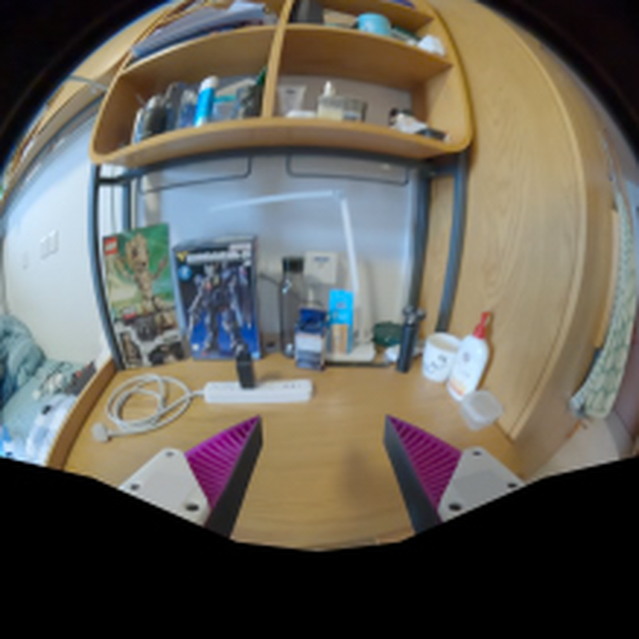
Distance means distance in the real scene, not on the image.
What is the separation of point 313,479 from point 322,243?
0.598 m

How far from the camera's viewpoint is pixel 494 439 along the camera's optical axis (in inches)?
14.78

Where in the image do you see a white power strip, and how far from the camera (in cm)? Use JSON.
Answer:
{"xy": [261, 389], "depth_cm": 49.6}

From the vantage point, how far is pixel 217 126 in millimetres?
328

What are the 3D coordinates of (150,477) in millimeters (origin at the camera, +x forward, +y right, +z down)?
(69, -68, 63)

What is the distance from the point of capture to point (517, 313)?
376mm

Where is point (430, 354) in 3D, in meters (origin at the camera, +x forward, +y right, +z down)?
(0.556, 0.260, 0.082)

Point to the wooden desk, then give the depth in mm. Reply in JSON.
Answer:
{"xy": [319, 439], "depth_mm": 416}

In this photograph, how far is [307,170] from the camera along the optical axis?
0.610 meters

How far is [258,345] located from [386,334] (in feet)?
1.171

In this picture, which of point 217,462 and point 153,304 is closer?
point 217,462

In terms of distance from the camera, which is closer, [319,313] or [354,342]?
[319,313]

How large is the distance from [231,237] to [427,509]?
0.569m

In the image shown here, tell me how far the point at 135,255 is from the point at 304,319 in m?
0.452

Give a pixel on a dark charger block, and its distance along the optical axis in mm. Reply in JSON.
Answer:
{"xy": [243, 363], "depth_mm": 467}

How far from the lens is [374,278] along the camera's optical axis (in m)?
0.775

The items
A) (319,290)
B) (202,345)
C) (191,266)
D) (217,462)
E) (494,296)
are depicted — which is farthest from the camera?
(319,290)

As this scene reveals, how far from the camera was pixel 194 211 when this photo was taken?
62.0 cm

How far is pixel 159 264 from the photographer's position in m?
0.516

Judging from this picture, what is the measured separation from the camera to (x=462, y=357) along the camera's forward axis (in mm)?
480
